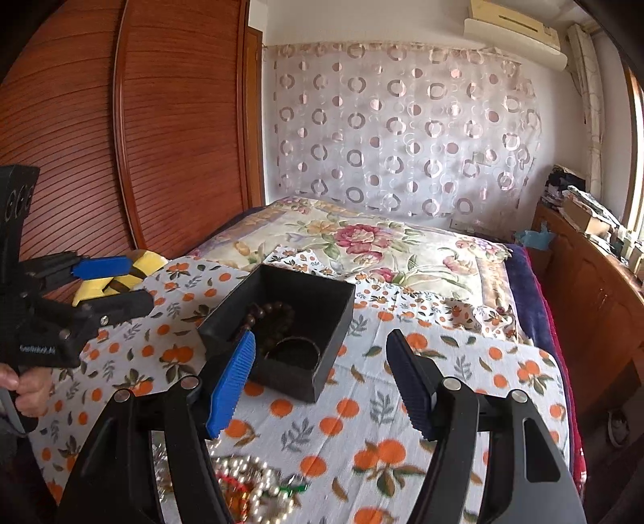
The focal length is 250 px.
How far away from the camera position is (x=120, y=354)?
0.240m

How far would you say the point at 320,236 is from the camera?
3.769 feet

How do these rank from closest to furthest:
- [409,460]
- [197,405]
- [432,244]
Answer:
[197,405], [409,460], [432,244]

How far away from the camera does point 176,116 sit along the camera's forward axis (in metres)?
0.748

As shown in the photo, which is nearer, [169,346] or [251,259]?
[169,346]

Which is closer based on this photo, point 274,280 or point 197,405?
point 197,405

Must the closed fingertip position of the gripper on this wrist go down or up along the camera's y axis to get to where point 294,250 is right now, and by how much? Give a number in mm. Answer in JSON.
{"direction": "up", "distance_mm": 126}

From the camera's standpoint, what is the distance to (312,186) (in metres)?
2.173

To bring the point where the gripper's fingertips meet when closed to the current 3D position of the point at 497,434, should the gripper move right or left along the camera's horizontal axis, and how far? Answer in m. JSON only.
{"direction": "right", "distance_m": 0.054}

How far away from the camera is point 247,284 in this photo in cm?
29.3

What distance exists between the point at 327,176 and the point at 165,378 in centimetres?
210.2

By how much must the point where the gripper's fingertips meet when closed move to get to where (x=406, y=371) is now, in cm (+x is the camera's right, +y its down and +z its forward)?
(3.1, 0.1, -4.5)

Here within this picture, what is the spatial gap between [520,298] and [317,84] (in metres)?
2.083

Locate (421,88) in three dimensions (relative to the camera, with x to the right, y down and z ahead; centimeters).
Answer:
(76.2, -139.1, 138.6)

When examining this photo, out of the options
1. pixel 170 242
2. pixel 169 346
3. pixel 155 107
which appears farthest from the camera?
pixel 170 242

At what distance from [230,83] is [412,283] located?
128.1cm

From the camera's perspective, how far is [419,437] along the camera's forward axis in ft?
0.577

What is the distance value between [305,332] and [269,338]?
45mm

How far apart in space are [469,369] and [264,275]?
28.0cm

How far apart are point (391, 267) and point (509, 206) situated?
1459 millimetres

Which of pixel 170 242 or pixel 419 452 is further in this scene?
pixel 170 242

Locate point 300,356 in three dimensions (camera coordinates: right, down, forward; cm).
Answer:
(-2.1, 8.9, 25.0)

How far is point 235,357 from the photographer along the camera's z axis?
9.1 centimetres

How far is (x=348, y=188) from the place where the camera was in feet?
6.757

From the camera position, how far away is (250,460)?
161 mm

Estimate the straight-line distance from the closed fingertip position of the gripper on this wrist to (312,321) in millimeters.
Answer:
176

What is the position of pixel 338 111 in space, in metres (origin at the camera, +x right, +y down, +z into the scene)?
(0.144, -1.316, 1.734)
